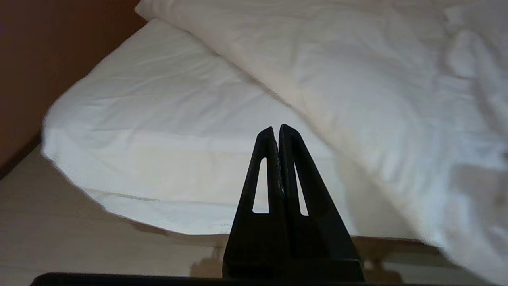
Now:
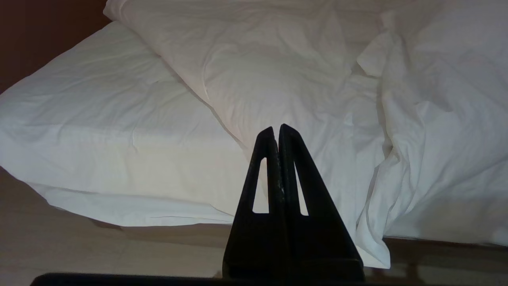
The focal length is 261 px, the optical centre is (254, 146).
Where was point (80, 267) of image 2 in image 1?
[127, 273]
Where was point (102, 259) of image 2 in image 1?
[148, 265]
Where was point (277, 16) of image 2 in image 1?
[347, 13]
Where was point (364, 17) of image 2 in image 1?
[423, 14]
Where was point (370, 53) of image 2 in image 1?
[457, 52]
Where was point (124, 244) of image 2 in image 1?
[169, 249]
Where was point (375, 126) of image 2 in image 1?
[486, 131]
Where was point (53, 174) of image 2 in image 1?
[115, 181]
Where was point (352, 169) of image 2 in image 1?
[479, 179]
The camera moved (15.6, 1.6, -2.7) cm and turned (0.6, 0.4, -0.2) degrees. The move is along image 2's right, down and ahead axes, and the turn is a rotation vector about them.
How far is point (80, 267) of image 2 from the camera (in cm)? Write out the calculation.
Same point in image 1: (127, 273)
Lens distortion: small
Corrected for the turn = (127, 273) rotated by (-0.6, -0.4, 0.2) degrees = (124, 276)
Shift in x = 124 − 80 = 44 px
Pixels from centre = 124 − 254 = -130 px
Depth = (focal length × move right − pixels from centre × move ahead) ÷ shift = (261 × 15.6 − (-130) × (-2.7)) ÷ 44 = (4071.6 − 351) ÷ 44 = 3720.6 ÷ 44 = 84.6 cm
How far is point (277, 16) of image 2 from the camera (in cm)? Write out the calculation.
Same point in image 1: (347, 13)
Lens distortion: small
Corrected for the turn = (347, 13) rotated by (-0.6, -0.4, 0.2) degrees = (345, 17)
Shift in x = 345 − 277 = 68 px
Pixels from centre = 345 − 254 = 91 px
Depth = (focal length × move right − pixels from centre × move ahead) ÷ shift = (261 × 15.6 − 91 × (-2.7)) ÷ 68 = (4071.6 − (-245.7)) ÷ 68 = 4317.3 ÷ 68 = 63.5 cm
